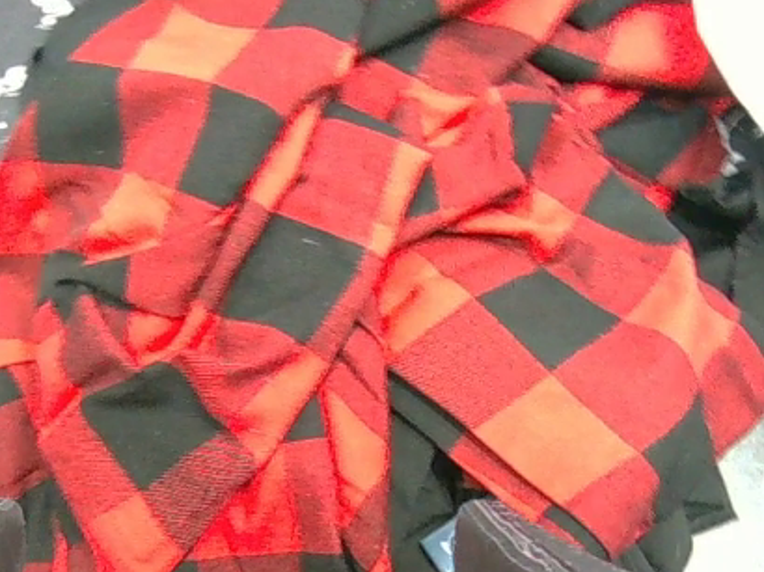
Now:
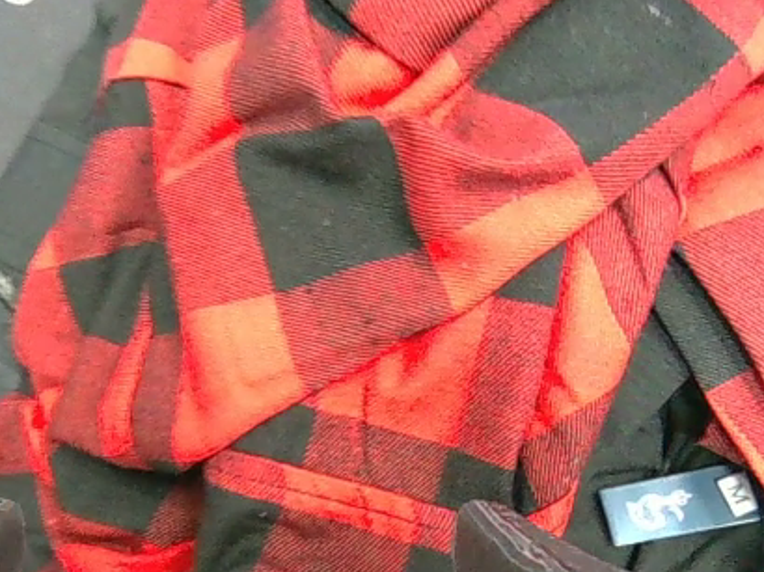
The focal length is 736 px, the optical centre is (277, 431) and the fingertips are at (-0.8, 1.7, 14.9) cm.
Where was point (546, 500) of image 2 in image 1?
[369, 565]
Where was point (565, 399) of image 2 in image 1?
[355, 493]
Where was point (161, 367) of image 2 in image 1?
[80, 569]
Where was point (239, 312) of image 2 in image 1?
[120, 512]
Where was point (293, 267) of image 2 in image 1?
[146, 470]
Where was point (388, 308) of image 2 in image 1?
[217, 476]
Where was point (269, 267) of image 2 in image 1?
[130, 476]
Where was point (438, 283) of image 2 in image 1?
[243, 448]
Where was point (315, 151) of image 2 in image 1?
[132, 392]
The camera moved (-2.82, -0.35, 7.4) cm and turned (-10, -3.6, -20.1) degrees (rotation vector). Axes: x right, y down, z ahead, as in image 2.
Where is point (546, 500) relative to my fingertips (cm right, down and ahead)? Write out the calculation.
Same point in image 1: (369, 565)
Lens distortion: small
Without the rotation = (369, 565) rotated by (10, 3.6, 20.1) degrees = (384, 469)
Parallax in x = 384 - 546 = -162 px
Pixels from centre = 384 - 277 = 107 px
Depth = (focal length × move right - pixels from centre × move ahead) / parallax = (736 × (-2.82) - 107 × 7.4) / (-162) = (-2075.52 - 791.8) / (-162) = -2867.32 / (-162) = 17.7 cm
Right of the camera = (x - centre x) × depth / focal length = (546 - 277) × 17.7 / 736 = 6.5 cm
Down from the camera = (y - centre y) × depth / focal length = (500 - 431) × 17.7 / 736 = 1.7 cm
From the fingertips = (right, down, depth) - fingertips = (6.5, 1.7, 17.7) - (-0.8, 1.7, 14.9) = (7.3, 0.0, 2.8) cm
If I closed now, would that point be between the fingertips? no
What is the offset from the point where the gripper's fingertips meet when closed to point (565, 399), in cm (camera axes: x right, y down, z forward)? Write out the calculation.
Same point in image 1: (355, 493)
Lens distortion: small
Without the rotation = (355, 493) rotated by (10, 3.6, 20.1) degrees = (397, 398)
Parallax in x = 397 - 565 = -168 px
Pixels from centre = 397 - 277 = 120 px
Depth = (focal length × move right - pixels from centre × move ahead) / parallax = (736 × (-2.82) - 120 × 7.4) / (-168) = (-2075.52 - 888) / (-168) = -2963.52 / (-168) = 17.6 cm
Right of the camera = (x - centre x) × depth / focal length = (565 - 277) × 17.6 / 736 = 6.9 cm
Down from the camera = (y - centre y) × depth / focal length = (399 - 431) × 17.6 / 736 = -0.8 cm
From the fingertips = (right, down, depth) - fingertips = (6.9, -0.8, 17.6) - (-0.8, 1.7, 14.9) = (7.7, -2.5, 2.7) cm
If I closed now, would that point be between the fingertips? no
